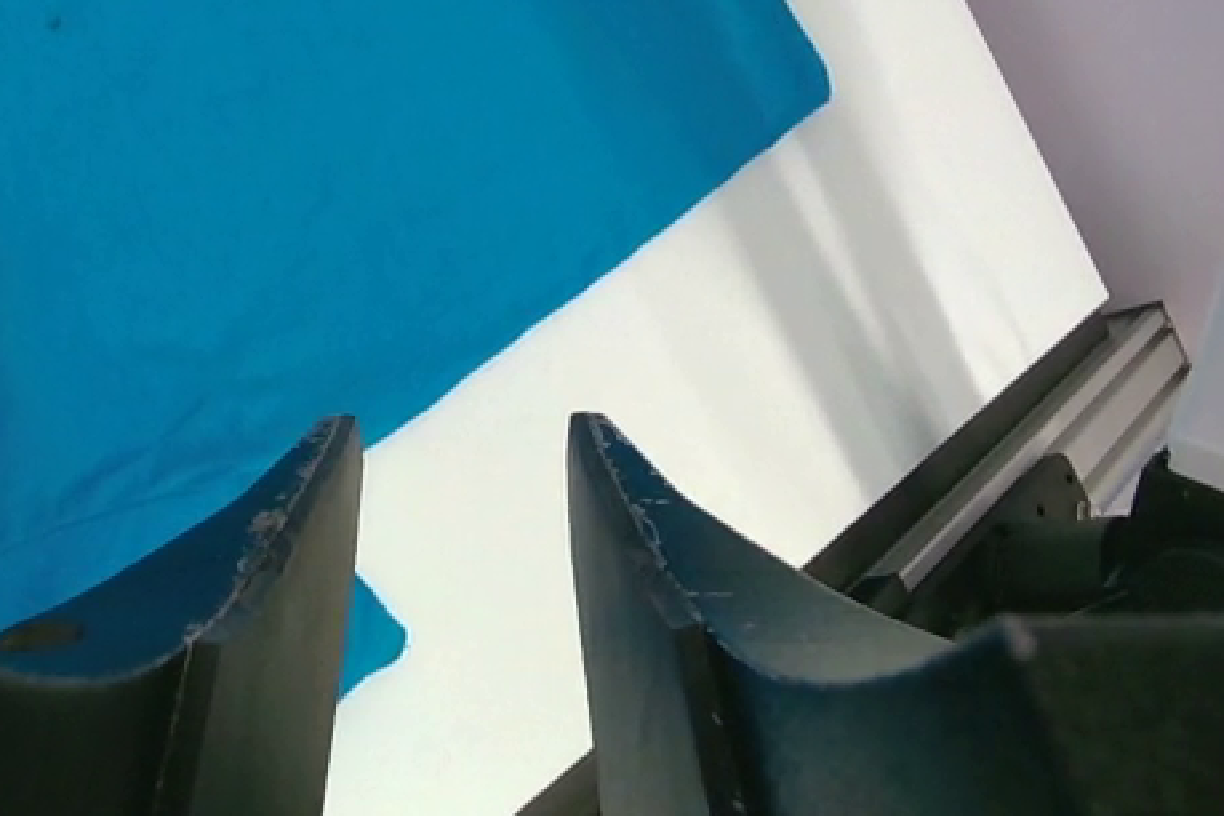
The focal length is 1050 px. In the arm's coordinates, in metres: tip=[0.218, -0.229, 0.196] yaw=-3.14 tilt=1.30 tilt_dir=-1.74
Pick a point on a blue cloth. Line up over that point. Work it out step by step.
Blue cloth: pixel (137, 68)
Spot straight below the gripper: (116, 582)
Offset right in the image: about -0.014 m, ignoring height (the point only appears right of the landing spot because of the viewpoint)
Offset up in the image: about 0.166 m
Image right, in the arm's axes = (cos(yaw), sin(yaw)) = (cos(-3.14), sin(-3.14)) = (-1.000, -0.002)
Image up, in the arm's axes = (-sin(yaw), cos(yaw)) = (0.002, -1.000)
Move = offset right * image right + offset up * image up = -0.014 * (-1.000, -0.002) + 0.166 * (0.002, -1.000) = (0.014, -0.166) m
Target = tip + move = (0.218, -0.229) + (0.014, -0.166) = (0.232, -0.395) m
Length of the move = sqrt(0.014^2 + (-0.166)^2) = 0.167 m
Lined up to begin with (within 0.02 m)? 0.167 >= 0.02, so no
